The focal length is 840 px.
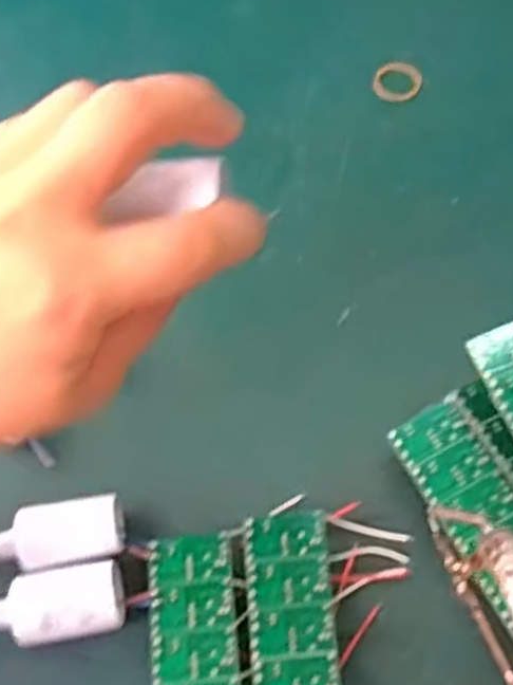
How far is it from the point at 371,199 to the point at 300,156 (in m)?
0.049

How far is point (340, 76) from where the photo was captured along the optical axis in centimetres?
54.6

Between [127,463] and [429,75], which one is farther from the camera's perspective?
[429,75]

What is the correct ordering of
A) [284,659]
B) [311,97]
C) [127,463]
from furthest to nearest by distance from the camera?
[311,97]
[127,463]
[284,659]

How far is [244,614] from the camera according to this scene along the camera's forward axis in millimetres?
359

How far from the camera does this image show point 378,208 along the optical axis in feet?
1.597

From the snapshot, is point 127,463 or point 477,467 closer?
point 477,467

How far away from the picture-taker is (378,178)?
49.6 centimetres

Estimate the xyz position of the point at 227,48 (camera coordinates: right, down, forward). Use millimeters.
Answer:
(-18, -194, 562)

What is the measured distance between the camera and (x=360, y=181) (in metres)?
0.494

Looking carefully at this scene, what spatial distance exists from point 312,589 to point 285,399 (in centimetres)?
14.1

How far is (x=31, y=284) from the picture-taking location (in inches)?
8.84

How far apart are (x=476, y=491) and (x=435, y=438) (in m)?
0.030

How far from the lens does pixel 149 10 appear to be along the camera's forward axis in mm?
575

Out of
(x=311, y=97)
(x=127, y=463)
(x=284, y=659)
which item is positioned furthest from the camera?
(x=311, y=97)

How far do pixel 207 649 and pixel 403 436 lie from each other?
128mm

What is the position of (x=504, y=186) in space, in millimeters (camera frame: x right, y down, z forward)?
(147, -92, 492)

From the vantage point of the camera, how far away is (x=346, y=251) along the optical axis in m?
0.479

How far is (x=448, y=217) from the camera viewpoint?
48.4 centimetres

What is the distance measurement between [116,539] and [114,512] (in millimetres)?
12

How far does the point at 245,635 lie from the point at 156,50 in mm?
380

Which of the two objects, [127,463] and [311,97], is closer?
[127,463]

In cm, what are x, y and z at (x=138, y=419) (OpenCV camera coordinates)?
(-6.3, 4.2, 46.2)
